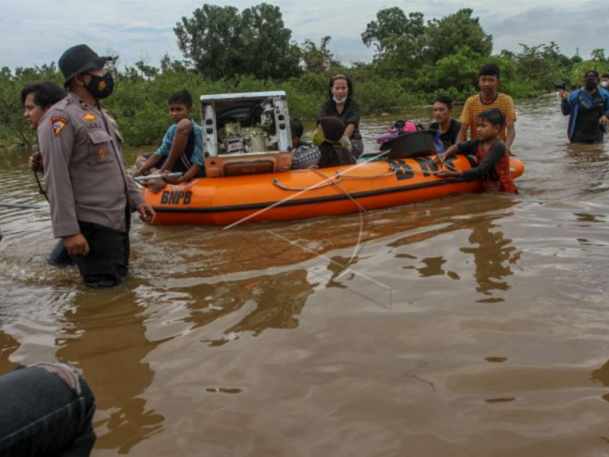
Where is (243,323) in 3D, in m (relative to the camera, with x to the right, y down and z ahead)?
(-0.35, 0.54, 3.15)

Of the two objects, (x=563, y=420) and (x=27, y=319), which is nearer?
(x=563, y=420)

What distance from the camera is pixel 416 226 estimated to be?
201 inches

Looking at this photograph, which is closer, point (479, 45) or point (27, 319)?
point (27, 319)

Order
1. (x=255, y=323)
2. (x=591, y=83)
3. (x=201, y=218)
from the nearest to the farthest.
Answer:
(x=255, y=323) < (x=201, y=218) < (x=591, y=83)

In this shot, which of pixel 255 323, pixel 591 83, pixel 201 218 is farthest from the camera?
pixel 591 83

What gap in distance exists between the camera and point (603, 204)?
5.40 metres

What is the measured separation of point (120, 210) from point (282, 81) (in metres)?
27.3

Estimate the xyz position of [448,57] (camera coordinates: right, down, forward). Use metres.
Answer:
(7.77, -9.24, 29.85)

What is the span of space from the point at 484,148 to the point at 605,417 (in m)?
4.60

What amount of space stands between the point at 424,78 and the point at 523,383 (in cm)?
2975

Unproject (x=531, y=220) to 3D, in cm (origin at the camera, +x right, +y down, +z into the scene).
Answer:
(201, -7, 489)

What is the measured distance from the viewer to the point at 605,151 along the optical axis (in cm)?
878

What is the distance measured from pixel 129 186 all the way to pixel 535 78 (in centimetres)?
3596

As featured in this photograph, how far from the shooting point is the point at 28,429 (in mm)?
1340

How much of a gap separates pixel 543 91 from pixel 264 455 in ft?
114

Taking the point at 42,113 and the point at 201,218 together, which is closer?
the point at 42,113

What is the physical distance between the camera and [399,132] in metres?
7.36

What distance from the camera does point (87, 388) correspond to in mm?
1545

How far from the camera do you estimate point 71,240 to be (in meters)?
3.45

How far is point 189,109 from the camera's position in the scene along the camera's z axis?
603cm

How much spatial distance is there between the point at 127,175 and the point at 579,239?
3.40 meters

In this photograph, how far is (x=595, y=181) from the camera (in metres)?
6.53
